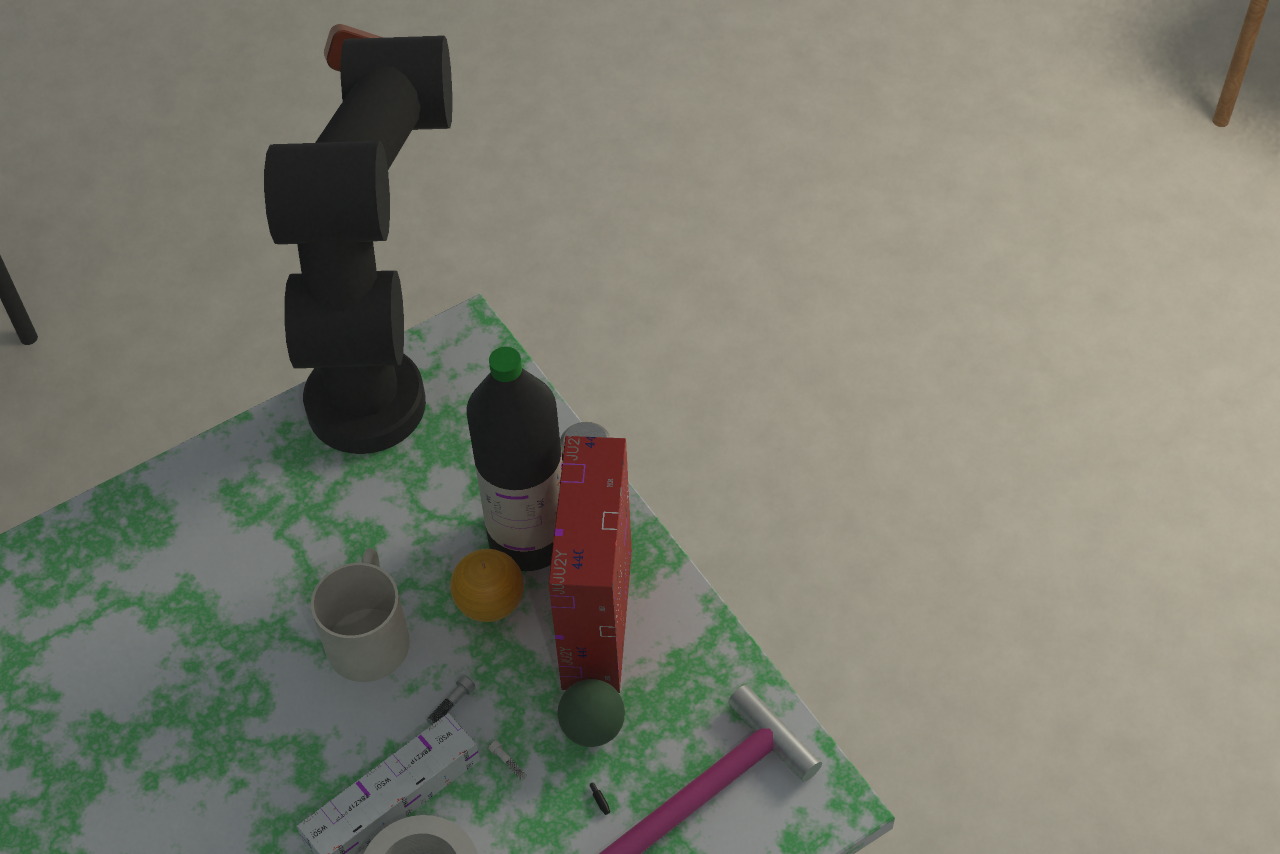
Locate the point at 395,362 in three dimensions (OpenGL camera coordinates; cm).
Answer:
(-25.8, 6.8, -195.2)

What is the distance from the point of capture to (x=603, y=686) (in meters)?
1.814

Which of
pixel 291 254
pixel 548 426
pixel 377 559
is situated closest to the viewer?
pixel 548 426

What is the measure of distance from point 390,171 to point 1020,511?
4.026 ft

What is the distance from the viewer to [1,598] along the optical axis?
6.428 feet

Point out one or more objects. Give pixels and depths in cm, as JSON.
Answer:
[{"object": "bottle", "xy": [516, 459], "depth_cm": 179.5}, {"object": "mug", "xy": [358, 612], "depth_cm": 193.4}]

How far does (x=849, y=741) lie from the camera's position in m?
2.538

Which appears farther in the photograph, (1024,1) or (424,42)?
(1024,1)

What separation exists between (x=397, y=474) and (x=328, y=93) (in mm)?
1448

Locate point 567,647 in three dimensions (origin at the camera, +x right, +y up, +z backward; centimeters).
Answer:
(-7.1, -21.6, -180.6)

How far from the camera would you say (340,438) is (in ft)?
6.673

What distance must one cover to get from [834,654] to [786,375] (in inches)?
19.67

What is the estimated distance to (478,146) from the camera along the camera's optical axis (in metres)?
3.217

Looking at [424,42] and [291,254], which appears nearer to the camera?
[424,42]

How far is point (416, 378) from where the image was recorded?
2.074m

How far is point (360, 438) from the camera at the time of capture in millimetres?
2031

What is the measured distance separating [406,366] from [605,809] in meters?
0.575

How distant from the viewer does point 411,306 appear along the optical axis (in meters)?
3.009
